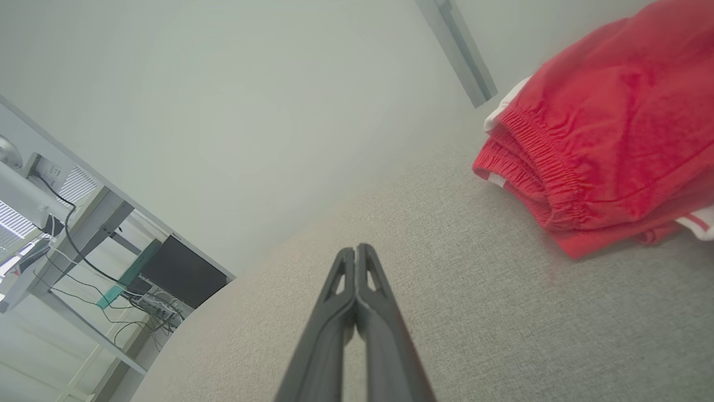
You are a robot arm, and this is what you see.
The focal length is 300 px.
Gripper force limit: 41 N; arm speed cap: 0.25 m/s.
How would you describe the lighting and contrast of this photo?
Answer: The scene is brightly lit but looks hazy, with low contrast.
How far into the scene is the spot at pixel [623, 183], counting from the camera? Reply in plain English.
Answer: Roughly 171mm from the viewpoint.
From where the camera stands, is the spot at pixel [187, 262] or the garment at [616, 132] closer? Reply in plain English.
Answer: The garment at [616, 132] is nearer the lens.
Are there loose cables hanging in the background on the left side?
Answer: Yes, there are.
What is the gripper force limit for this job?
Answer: 41 N
depth from camera for the spot at pixel [330, 250]
Reply in plain English.
Answer: The spot at pixel [330, 250] sits about 409mm away.
I'd like the distance from the camera to the spot at pixel [521, 217]. Reply in plain English.
Answer: Depth: 246mm.
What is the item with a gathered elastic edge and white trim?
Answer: a folded red garment
